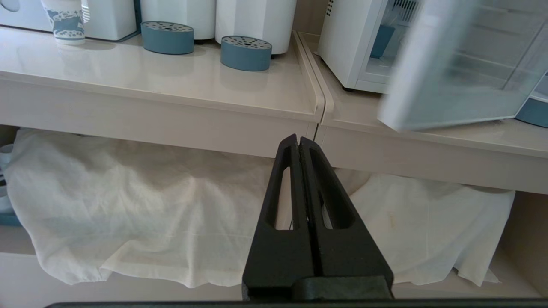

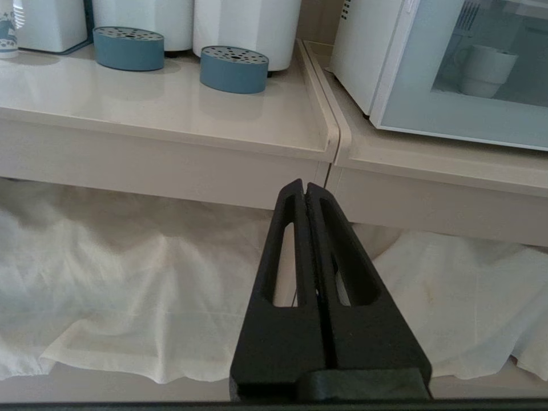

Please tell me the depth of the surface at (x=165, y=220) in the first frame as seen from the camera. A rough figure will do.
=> 731 mm
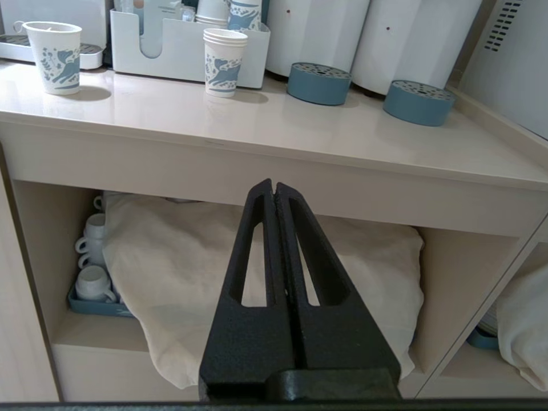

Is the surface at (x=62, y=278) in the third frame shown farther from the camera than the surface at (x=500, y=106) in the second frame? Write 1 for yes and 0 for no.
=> 1
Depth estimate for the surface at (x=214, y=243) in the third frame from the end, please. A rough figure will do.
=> 753 mm
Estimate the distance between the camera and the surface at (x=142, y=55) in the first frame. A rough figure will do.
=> 614 mm
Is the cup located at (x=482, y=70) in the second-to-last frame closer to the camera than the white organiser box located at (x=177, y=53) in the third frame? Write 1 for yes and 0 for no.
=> 1
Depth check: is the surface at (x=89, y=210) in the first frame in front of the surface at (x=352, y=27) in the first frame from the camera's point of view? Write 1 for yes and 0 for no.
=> 0
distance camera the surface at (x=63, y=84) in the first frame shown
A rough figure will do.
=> 453 mm
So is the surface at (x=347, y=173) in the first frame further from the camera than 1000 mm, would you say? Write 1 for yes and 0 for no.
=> 0
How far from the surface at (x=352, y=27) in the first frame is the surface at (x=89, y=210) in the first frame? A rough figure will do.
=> 775 mm
